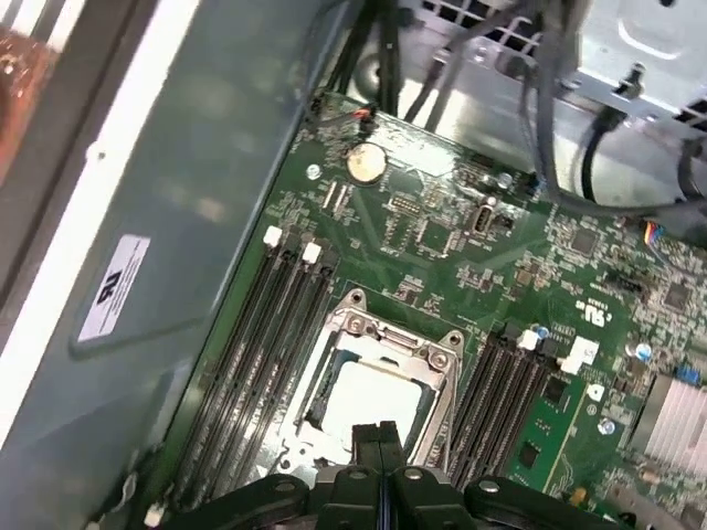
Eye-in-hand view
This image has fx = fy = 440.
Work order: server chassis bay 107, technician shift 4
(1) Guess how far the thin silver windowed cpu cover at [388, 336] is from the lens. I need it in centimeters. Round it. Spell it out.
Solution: Twenty-two centimetres
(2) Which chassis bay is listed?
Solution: The work order lists chassis bay 107.
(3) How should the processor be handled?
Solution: Hold it by its edges and avoid touching the contacts underneath.
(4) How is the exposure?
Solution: It is uneven, with the shiny metal in the middle blown out to white.
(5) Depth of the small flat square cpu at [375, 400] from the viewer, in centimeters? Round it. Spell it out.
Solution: Twenty-two centimetres
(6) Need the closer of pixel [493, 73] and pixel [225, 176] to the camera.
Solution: Pixel [225, 176]
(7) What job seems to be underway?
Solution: A robot or hand-held gripper seems to be working at the processor socket inside a computer.
